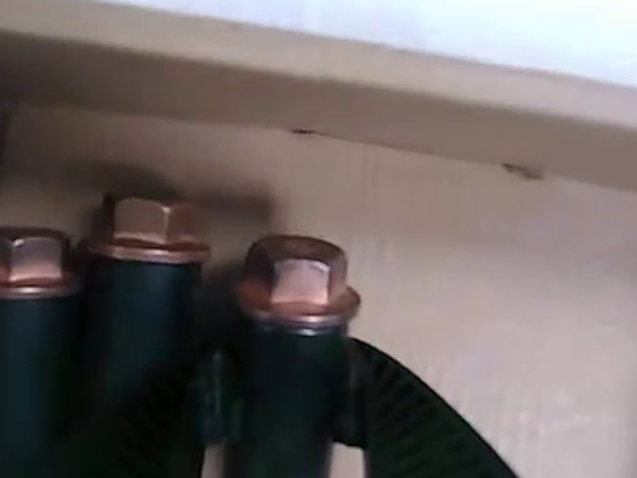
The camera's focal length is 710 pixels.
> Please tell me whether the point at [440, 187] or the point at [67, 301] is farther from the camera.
the point at [440, 187]
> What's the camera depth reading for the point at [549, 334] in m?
0.144 metres
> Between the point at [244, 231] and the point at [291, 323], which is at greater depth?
the point at [244, 231]
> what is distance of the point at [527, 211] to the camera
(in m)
0.143 metres
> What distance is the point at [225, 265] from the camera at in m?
0.138 metres
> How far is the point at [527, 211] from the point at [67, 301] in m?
0.088 metres
